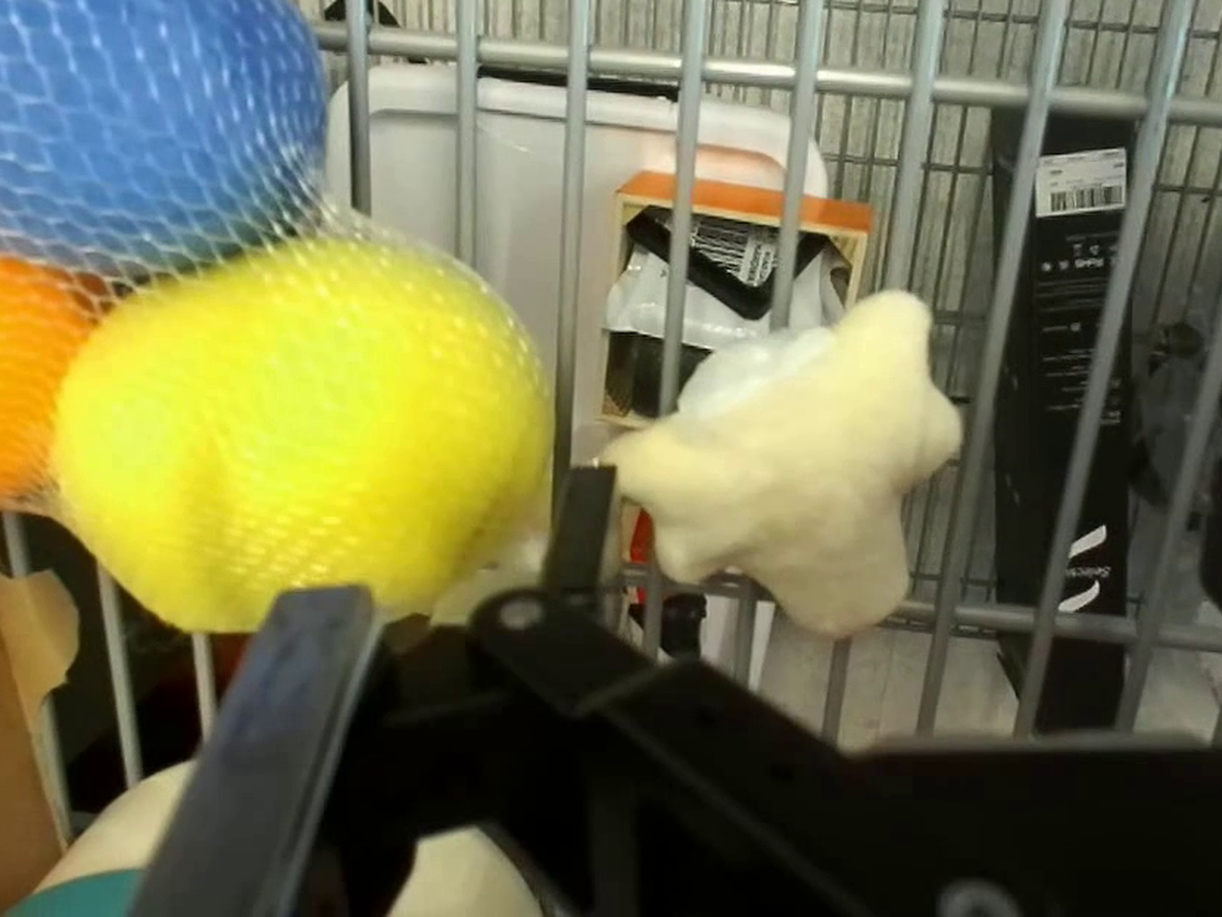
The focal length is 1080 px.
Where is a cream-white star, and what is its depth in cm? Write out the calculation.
Location: (798, 462)
Endpoints: (653, 537), (964, 429)
Apparent size = sqrt((964 - 653)^2 + (537 - 429)^2) = 329 px
Actual size ≈ 5.8 cm
Distance = focal length * actual size / apparent size = 1080 * 5.8 / 329 = 19.0 cm
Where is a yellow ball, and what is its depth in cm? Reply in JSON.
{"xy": [305, 430], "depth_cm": 16.2}
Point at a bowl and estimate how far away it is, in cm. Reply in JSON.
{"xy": [117, 832], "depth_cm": 21.8}
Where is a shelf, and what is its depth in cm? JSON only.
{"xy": [863, 84], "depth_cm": 19.1}
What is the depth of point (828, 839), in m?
0.074
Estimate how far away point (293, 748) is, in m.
0.093
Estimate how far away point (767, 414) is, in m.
0.177
